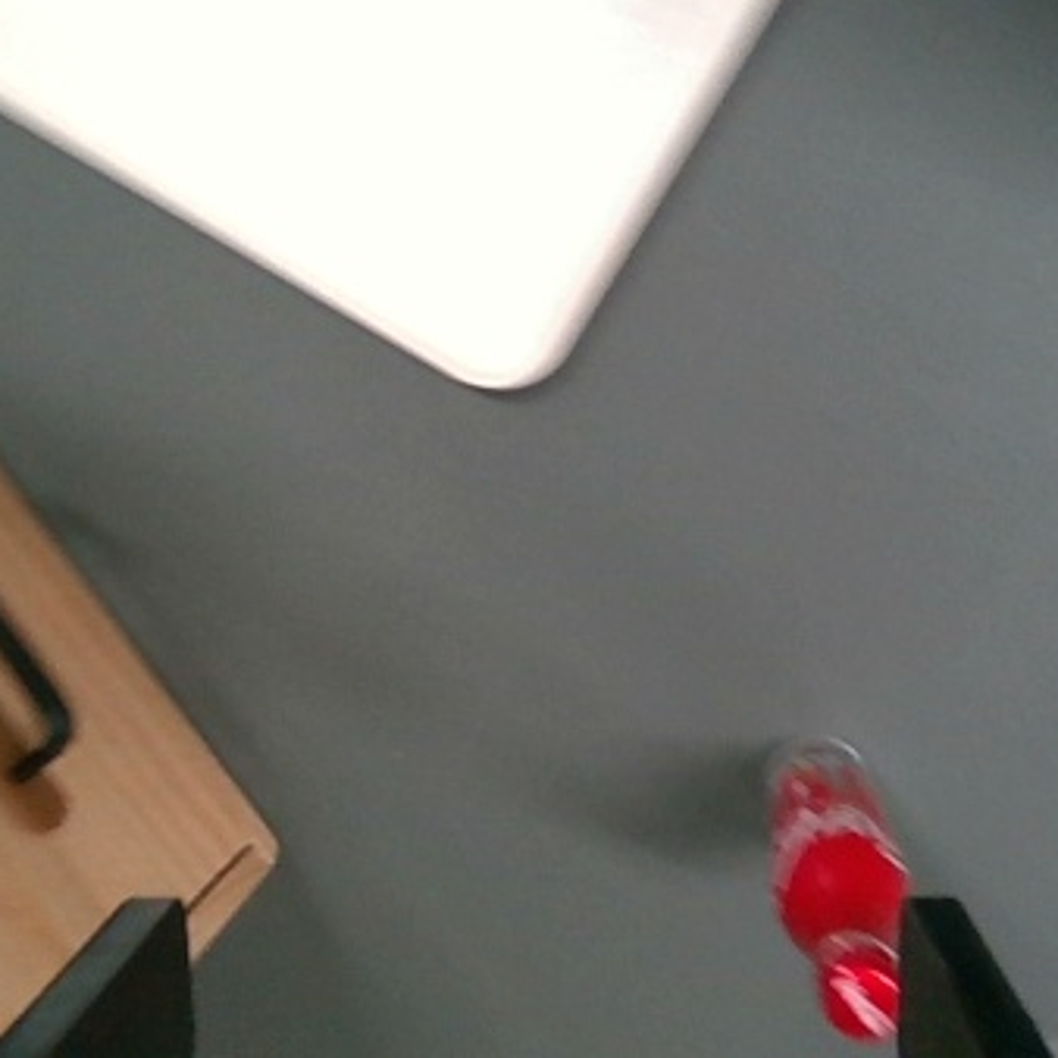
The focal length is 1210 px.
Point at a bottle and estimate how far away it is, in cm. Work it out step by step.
Pixel: (837, 868)
Opposite edges: (774, 894), (905, 886)
Size in the image = √((905 − 774)² + (894 − 886)²) = 131 px
Actual size ≈ 5.1 cm
Depth = focal length × actual size ÷ size in the image = 1210 × 5.1 ÷ 131 = 47.1 cm
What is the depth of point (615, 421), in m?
0.554
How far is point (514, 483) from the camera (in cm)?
56.3
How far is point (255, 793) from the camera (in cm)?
59.7
